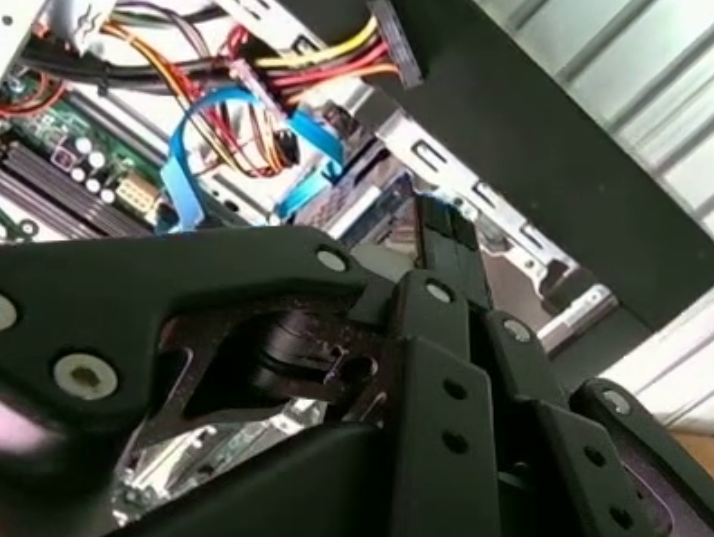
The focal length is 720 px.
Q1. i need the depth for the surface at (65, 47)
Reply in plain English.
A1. It's 12.6 inches away.

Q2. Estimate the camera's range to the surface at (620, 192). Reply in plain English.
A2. That's 8.7 inches.

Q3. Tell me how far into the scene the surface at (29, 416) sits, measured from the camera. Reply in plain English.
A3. That's 2.6 inches.

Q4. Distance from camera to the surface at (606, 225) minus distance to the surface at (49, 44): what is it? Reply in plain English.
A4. Estimated -3.4 inches.

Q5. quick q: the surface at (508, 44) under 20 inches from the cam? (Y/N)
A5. Y

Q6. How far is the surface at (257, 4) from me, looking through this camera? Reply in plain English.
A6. 8.0 inches or so.

